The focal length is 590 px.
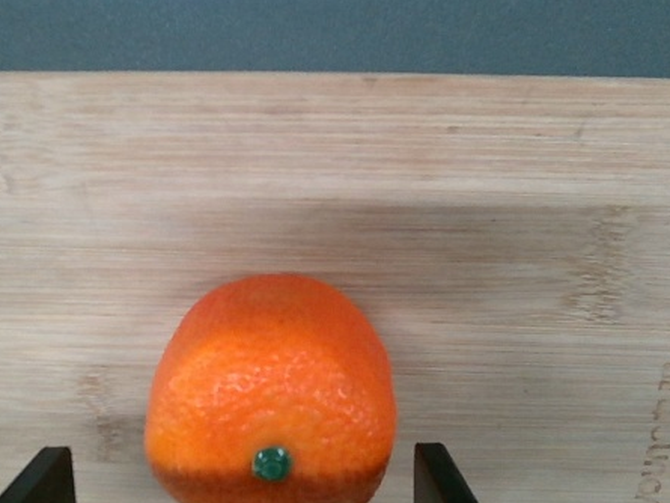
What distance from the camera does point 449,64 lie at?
0.176m

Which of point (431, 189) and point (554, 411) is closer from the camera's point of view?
point (431, 189)

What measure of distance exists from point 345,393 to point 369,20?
10.6 cm

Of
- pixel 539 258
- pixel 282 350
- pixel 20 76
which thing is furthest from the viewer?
pixel 539 258

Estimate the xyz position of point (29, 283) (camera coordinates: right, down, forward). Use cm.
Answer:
(-9.6, 1.0, 17.5)

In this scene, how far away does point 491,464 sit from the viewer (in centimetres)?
20.1

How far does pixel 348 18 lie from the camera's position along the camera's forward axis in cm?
17.1

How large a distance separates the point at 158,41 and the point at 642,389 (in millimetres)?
186

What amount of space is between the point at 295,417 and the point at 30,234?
102 mm

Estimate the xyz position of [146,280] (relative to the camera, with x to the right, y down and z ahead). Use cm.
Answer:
(-5.8, 0.9, 17.6)

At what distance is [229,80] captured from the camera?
162mm

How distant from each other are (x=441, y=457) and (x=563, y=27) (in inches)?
4.92

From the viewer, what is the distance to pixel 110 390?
187 mm

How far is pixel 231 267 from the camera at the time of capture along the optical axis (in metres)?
0.176

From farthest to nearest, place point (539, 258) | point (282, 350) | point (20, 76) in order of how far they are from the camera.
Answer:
1. point (539, 258)
2. point (20, 76)
3. point (282, 350)

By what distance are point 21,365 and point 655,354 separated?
20.4cm

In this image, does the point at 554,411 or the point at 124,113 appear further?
the point at 554,411

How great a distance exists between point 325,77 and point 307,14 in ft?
0.072

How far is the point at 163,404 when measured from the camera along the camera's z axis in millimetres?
136

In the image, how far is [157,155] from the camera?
0.166 metres

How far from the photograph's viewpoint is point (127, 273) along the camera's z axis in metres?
0.175

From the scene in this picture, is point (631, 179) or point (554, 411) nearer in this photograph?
point (631, 179)

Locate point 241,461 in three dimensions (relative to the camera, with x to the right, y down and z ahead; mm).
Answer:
(-22, 49, 132)
